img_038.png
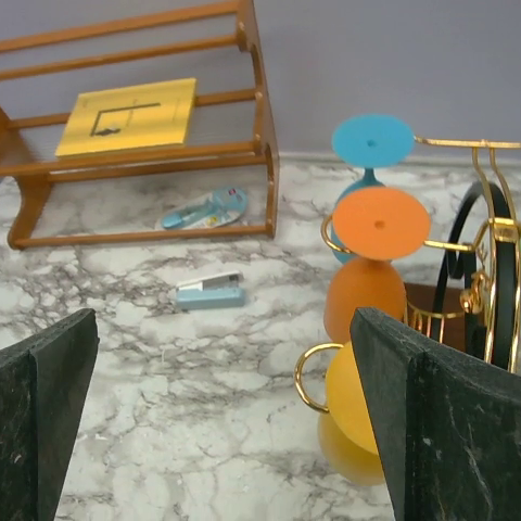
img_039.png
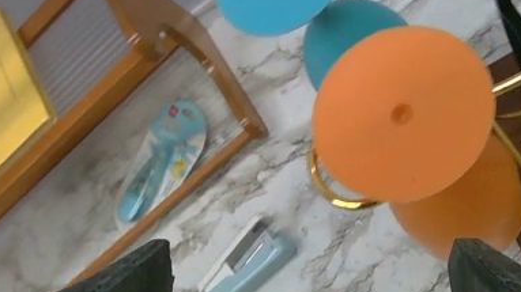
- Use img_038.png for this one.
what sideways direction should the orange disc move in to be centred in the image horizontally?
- left
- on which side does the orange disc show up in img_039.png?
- right
